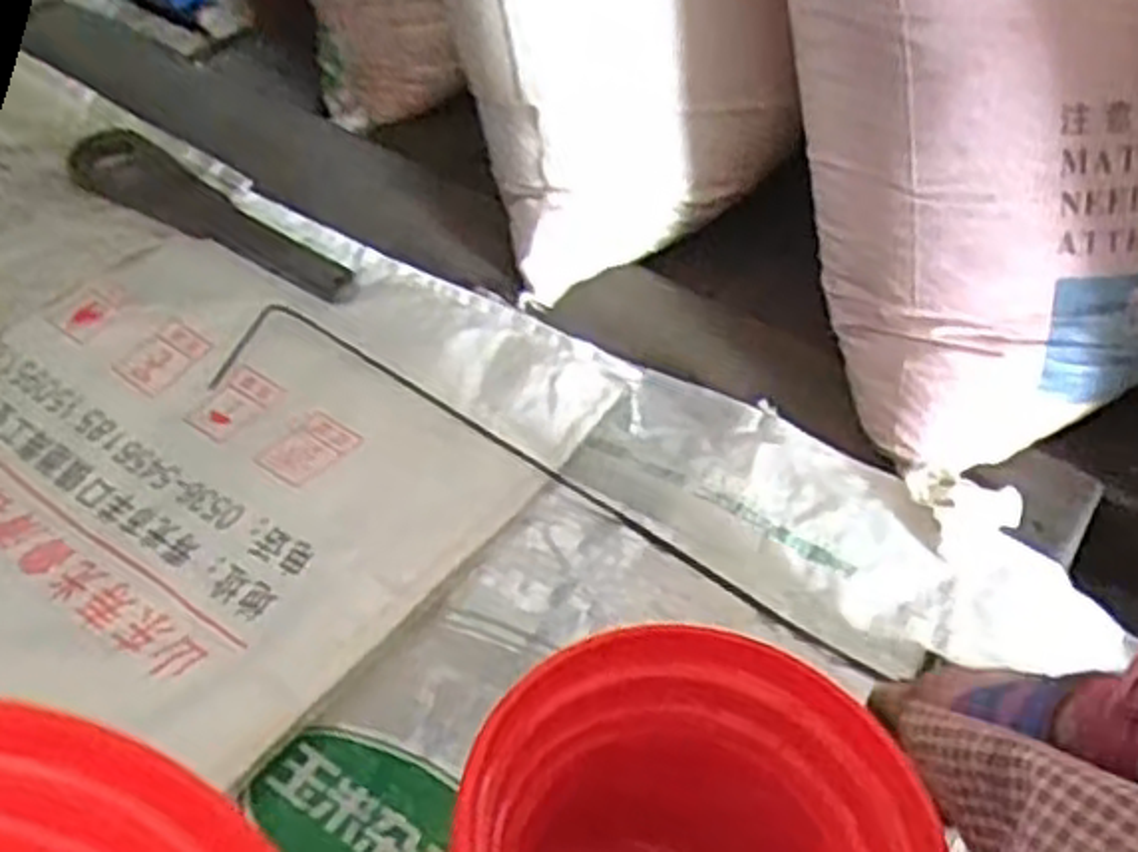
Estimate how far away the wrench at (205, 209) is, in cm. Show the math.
Opposite edges: (74, 145), (353, 274)
True size across the view: about 26.3 cm
Size in pixels = sqrt((353 - 74)^2 + (274 - 145)^2) = 307 px
Focal length: about 1150 px
Depth = focal length * true size / size in pixels = 1150 * 26.3 / 307 = 98.5 cm
